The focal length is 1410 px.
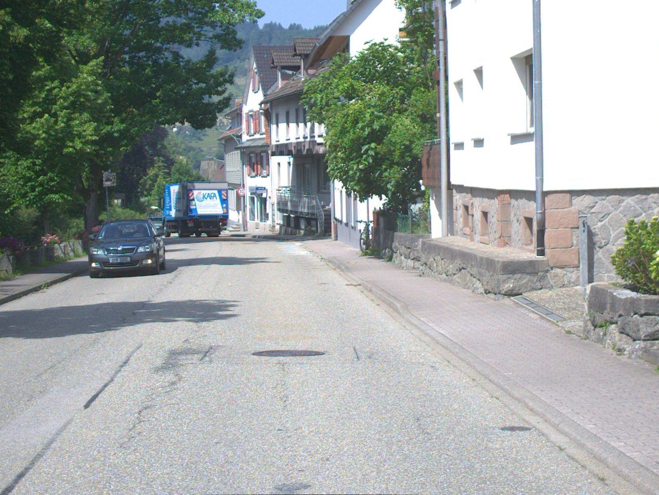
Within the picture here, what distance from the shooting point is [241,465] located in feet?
28.6

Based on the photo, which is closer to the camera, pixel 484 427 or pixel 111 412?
pixel 484 427

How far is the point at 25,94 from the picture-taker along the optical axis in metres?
36.1

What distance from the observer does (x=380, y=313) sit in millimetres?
22234

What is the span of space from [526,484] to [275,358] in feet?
23.9

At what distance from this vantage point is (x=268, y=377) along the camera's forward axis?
13.6 meters

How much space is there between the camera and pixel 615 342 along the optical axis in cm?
1490

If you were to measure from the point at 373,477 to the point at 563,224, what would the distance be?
44.2ft

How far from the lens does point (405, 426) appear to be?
1043cm

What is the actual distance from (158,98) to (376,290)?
41.7m

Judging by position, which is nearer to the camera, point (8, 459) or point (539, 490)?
point (539, 490)

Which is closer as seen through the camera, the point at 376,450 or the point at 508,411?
the point at 376,450

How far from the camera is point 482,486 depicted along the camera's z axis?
8.17m

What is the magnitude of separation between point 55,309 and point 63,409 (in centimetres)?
1313

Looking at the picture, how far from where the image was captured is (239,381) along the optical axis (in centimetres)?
1315

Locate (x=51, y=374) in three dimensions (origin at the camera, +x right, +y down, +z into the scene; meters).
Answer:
(-2.77, 1.25, 14.02)

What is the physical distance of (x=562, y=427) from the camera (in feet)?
34.4

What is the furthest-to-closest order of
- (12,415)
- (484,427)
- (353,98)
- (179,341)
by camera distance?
1. (353,98)
2. (179,341)
3. (12,415)
4. (484,427)

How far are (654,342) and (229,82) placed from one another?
185 ft

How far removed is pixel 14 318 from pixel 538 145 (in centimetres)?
886

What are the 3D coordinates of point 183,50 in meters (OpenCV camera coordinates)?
(-6.87, -9.16, 66.02)

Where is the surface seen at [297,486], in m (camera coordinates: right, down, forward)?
(-0.19, 1.36, 8.09)

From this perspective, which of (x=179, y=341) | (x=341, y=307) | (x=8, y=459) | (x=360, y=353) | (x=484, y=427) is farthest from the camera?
(x=341, y=307)
